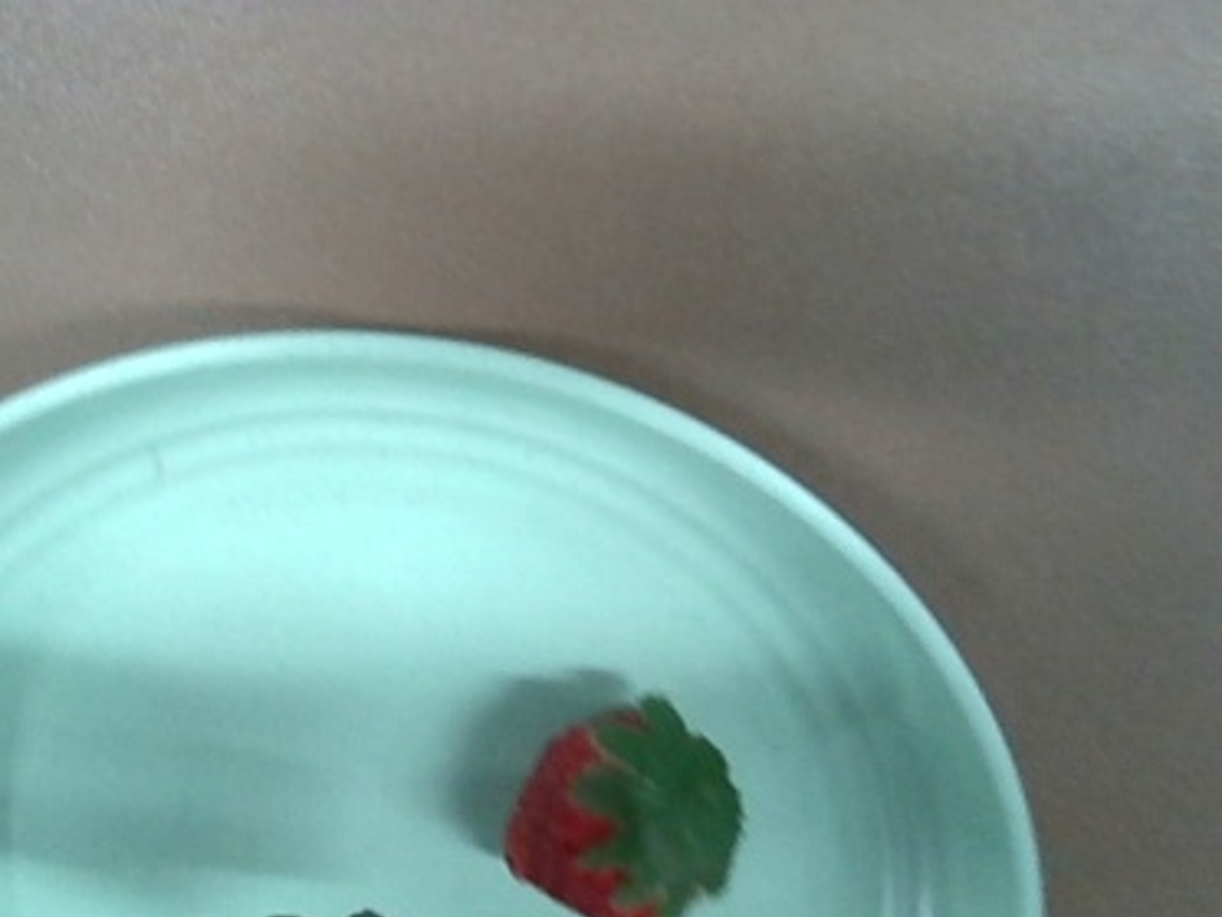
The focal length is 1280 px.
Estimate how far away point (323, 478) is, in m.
0.181
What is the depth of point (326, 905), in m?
0.210
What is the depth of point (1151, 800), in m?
0.202
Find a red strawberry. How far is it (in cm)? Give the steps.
Position in the image: (629, 813)
Opposite edges: (537, 764), (731, 861)
Size in the image = sqrt((731 - 537)^2 + (861 - 764)^2) = 217 px
Actual size ≈ 3.1 cm
Depth = focal length * actual size / size in the image = 1280 * 3.1 / 217 = 18.3 cm
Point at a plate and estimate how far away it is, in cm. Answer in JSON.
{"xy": [218, 632], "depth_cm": 19.4}
